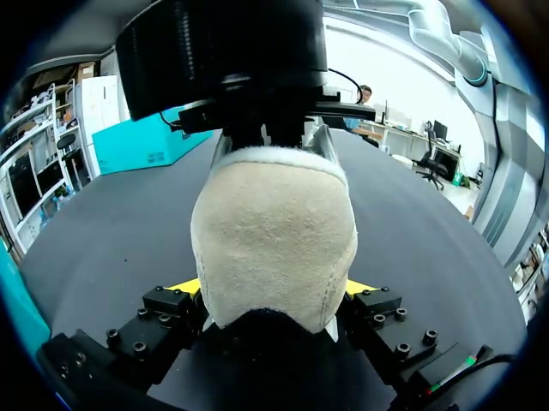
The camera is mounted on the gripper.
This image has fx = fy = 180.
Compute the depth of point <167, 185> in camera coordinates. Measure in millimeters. 288 millimeters
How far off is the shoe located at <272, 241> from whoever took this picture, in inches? 1.9 inches
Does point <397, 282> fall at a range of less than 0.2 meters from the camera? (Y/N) Y
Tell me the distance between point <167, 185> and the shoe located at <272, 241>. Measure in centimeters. 31.1 centimeters
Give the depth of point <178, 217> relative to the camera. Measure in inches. 8.3 inches
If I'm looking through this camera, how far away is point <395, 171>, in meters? 0.382 meters
